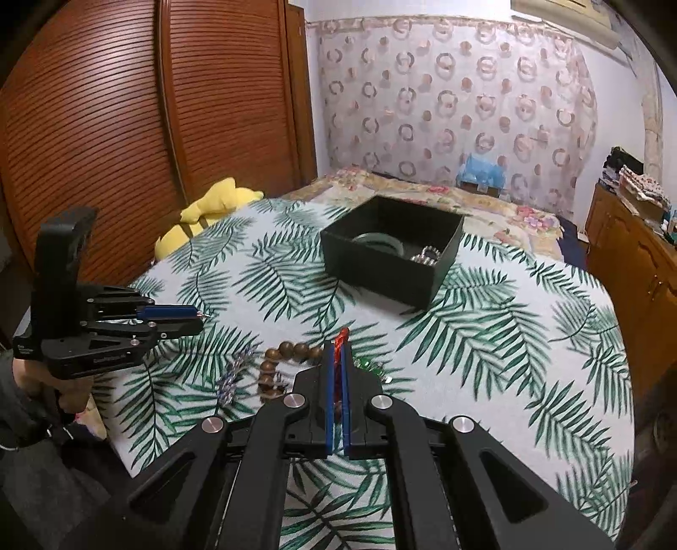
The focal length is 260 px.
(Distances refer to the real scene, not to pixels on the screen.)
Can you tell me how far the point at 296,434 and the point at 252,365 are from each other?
0.164 meters

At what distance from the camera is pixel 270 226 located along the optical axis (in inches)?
16.83

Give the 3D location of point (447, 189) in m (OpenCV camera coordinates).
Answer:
(0.618, -0.537, 1.291)

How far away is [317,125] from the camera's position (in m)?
2.135

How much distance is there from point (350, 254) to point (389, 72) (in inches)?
83.75

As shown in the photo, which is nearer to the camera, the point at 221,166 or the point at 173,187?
the point at 173,187

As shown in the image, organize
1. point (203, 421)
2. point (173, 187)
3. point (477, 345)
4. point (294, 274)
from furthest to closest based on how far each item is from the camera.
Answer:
point (173, 187) > point (294, 274) > point (477, 345) > point (203, 421)

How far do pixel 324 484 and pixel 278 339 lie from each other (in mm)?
140

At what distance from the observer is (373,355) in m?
0.218

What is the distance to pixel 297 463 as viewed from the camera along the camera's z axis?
15.0 cm

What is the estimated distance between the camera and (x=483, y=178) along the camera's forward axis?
161.9cm

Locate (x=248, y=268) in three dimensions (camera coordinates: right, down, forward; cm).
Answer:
(-11.9, -2.4, 33.6)

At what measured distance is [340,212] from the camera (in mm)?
444

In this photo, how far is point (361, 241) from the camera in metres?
0.331

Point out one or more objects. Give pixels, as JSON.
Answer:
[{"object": "pale bangle", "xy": [377, 244]}]

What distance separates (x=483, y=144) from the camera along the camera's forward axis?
1.547m

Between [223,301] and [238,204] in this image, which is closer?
[223,301]

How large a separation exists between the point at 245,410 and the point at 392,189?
54.19 inches
